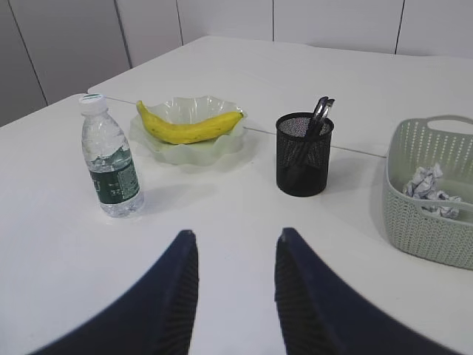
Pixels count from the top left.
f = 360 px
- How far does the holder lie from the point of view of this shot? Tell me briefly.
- 51 centimetres from the camera.
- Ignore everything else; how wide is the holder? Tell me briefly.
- 8 centimetres
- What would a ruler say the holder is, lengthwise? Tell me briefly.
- I'd say 13 centimetres.
